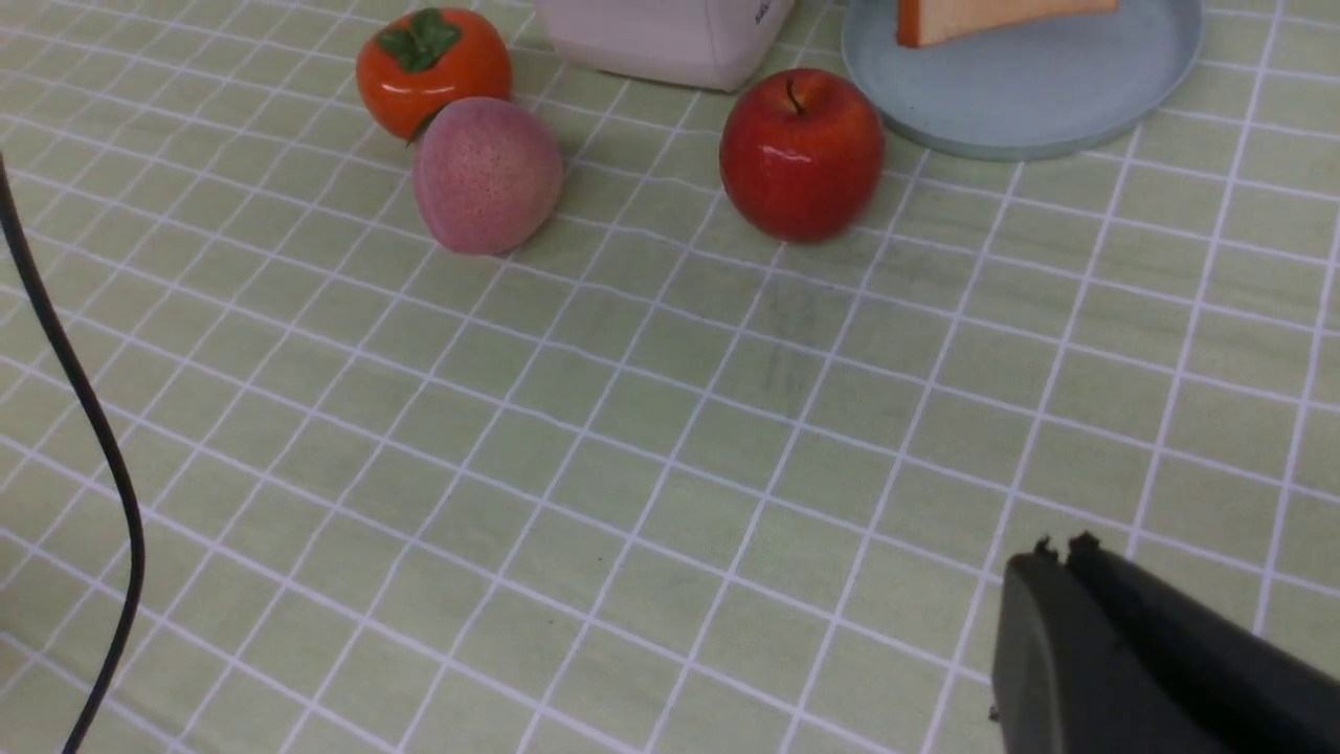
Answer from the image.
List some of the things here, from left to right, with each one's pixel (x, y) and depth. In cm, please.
orange persimmon: [427, 60], 54.4 cm
pink peach: [487, 173], 47.7 cm
red apple: [801, 151], 43.7 cm
gray plate: [1056, 87], 51.2 cm

